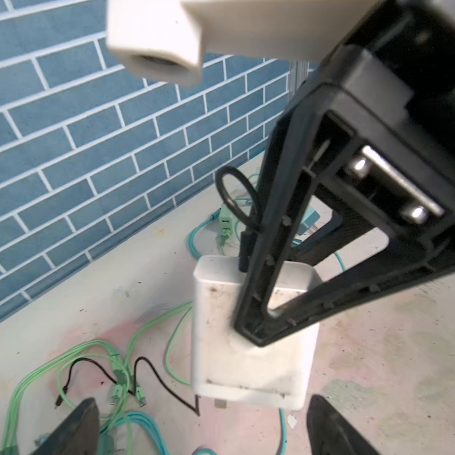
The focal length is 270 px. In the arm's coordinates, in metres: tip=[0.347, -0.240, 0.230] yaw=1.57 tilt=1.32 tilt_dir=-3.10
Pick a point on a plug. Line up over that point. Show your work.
Plug: pixel (251, 364)
Where the gripper would land: below the image
Offset right in the image: about 0.021 m
Offset up in the image: about 0.019 m
Image right, in the arm's axes = (cos(yaw), sin(yaw)) = (cos(1.57), sin(1.57)) = (0.001, 1.000)
Image up, in the arm's axes = (-sin(yaw), cos(yaw)) = (-1.000, 0.001)
Move = offset right * image right + offset up * image up = 0.021 * (0.001, 1.000) + 0.019 * (-1.000, 0.001) = (-0.019, 0.021) m
Goal = tip + move = (0.347, -0.240) + (-0.019, 0.021) = (0.328, -0.219) m
Length of the move = sqrt((-0.019)^2 + 0.021^2) = 0.028 m
Lined up to begin with (within 0.02 m)? 0.028 >= 0.02, so no
